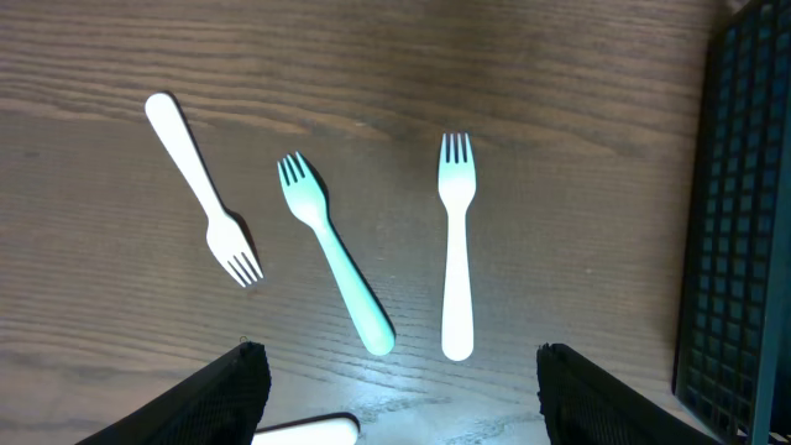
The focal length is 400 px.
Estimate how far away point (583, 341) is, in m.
0.28
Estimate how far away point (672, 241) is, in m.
0.28
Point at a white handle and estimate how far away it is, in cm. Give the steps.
Pixel: (163, 113)
Opposite edges: (154, 94), (214, 214)
Size in pixels = √((214 − 154)² + (214 − 94)²) = 134 px
Physical size ≈ 10.2 cm
Distance from the camera = focal length × physical size / size in pixels = 400 × 10.2 / 134 = 30.4 cm
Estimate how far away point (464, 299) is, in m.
0.28
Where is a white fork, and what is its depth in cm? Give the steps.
Pixel: (457, 166)
Opposite edges: (457, 135), (457, 360)
Size in pixels = 360 − 135 = 225 px
Physical size ≈ 15.9 cm
Distance from the camera = focal length × physical size / size in pixels = 400 × 15.9 / 225 = 28.3 cm
